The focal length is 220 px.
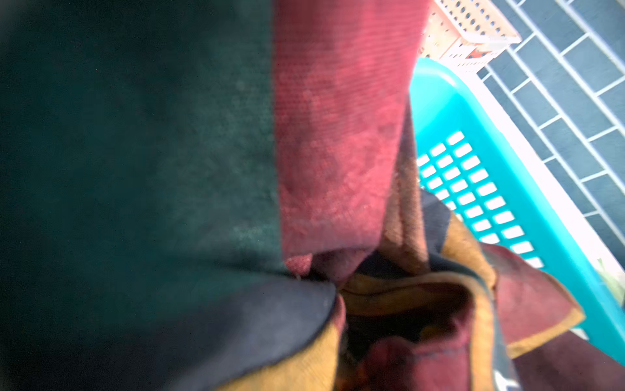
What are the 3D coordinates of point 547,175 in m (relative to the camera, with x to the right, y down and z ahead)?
(0.447, -0.059, 0.403)

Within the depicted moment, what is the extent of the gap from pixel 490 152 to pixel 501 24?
0.400m

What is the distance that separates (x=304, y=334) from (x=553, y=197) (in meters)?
0.548

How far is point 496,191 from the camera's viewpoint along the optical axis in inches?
6.46

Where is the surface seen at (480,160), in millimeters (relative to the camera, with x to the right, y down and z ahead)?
(132, -35, 164)

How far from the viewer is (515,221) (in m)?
0.161

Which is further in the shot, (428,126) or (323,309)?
(428,126)

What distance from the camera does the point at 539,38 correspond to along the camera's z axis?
0.419 metres

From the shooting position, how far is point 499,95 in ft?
1.585

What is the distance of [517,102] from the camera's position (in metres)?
0.465

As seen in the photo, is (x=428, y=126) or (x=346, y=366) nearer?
(x=346, y=366)

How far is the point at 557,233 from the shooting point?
14.5 centimetres

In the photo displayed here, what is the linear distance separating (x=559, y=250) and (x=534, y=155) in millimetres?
395

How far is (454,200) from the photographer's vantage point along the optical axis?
191 mm

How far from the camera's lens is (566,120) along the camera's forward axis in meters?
0.419

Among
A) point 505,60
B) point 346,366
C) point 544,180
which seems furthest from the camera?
point 505,60

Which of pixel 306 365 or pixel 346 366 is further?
pixel 346 366

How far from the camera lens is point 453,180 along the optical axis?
18.6cm

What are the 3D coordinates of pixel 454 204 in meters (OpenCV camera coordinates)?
(0.131, -0.004, 0.192)

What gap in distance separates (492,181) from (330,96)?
0.180 metres

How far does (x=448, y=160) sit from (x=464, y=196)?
0.032 m

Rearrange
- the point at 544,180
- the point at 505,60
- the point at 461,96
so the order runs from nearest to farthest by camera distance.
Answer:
the point at 461,96 → the point at 544,180 → the point at 505,60
